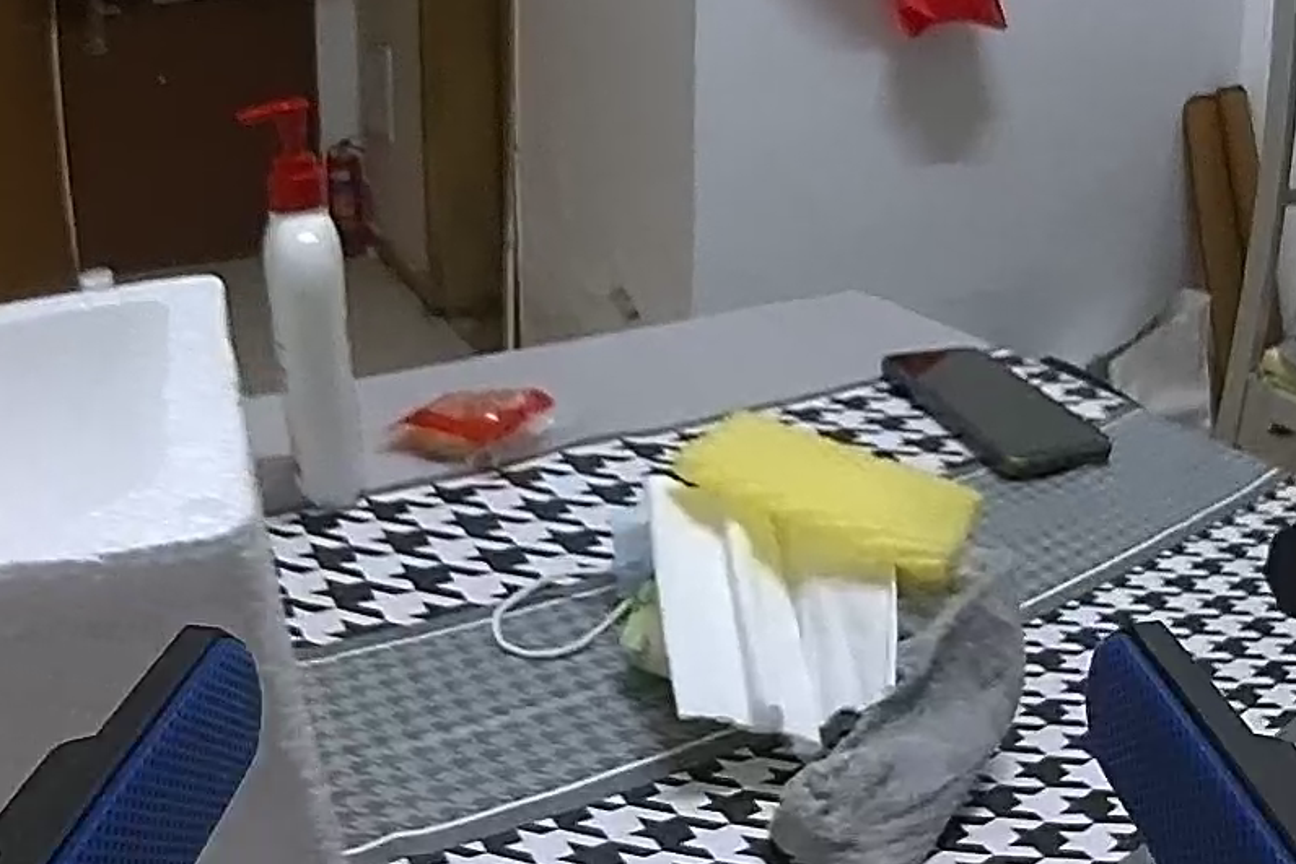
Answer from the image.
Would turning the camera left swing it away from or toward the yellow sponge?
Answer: Away from
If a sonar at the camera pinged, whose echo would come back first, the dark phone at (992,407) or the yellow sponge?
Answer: The yellow sponge
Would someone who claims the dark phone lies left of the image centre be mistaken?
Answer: Yes
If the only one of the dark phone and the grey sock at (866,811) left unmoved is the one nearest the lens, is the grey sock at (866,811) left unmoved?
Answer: Yes
